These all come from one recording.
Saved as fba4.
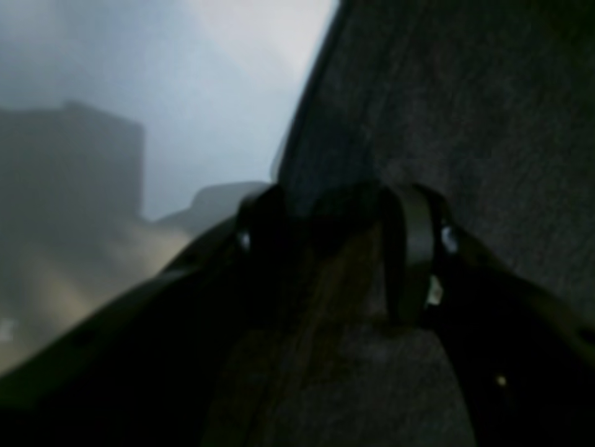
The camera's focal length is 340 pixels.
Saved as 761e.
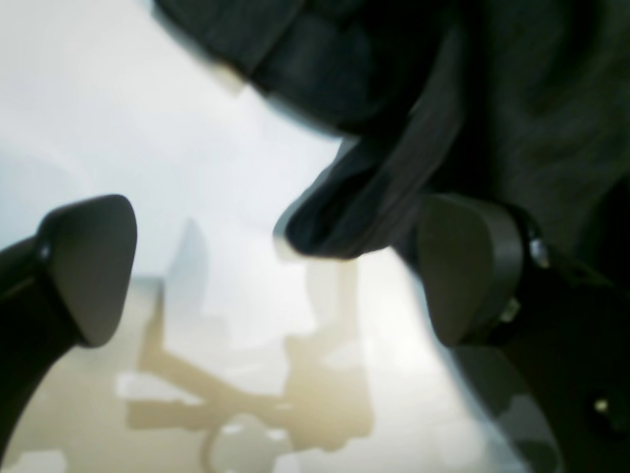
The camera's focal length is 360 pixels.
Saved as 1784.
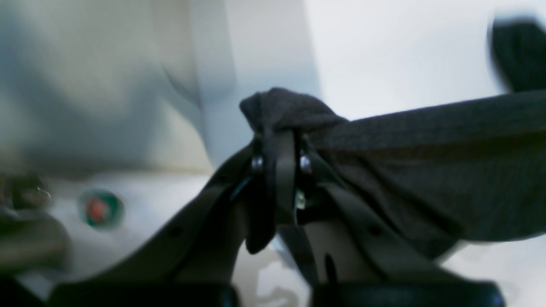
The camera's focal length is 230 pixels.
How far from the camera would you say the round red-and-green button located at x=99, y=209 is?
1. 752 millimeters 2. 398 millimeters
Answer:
2
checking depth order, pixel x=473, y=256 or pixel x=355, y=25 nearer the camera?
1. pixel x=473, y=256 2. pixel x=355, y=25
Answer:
1
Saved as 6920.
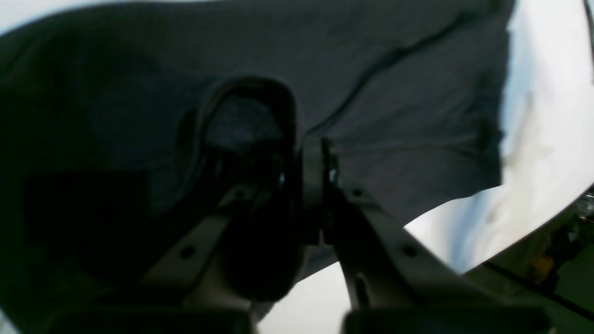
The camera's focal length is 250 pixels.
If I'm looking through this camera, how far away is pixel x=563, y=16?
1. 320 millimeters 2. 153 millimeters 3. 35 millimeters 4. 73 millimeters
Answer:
1
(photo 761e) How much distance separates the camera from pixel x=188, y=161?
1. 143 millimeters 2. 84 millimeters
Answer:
1
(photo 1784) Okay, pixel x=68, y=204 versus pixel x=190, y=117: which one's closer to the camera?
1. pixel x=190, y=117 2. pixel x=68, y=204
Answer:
1
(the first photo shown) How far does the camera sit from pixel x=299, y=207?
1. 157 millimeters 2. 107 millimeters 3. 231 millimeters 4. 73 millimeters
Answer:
2
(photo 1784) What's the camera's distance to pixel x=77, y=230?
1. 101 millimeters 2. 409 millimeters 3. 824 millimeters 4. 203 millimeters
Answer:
2
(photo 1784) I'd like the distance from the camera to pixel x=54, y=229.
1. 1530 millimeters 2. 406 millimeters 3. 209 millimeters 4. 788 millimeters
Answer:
2
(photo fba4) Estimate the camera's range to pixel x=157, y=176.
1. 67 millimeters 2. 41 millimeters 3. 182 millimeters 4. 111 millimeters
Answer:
4
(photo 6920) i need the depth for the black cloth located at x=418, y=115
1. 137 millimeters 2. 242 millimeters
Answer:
2
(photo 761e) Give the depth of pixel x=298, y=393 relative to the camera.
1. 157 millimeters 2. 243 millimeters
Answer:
1
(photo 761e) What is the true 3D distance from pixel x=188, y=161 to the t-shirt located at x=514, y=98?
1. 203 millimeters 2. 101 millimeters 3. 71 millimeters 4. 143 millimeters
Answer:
4
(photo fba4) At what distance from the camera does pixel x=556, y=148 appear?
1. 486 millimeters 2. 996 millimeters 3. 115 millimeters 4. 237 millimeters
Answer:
3
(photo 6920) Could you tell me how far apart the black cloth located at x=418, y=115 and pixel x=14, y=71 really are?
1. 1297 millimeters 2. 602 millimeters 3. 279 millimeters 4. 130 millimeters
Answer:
3
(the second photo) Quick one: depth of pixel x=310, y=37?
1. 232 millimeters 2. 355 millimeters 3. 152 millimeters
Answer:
3
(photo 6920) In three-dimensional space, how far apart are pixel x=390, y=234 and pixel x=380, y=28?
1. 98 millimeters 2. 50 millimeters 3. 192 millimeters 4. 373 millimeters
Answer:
3
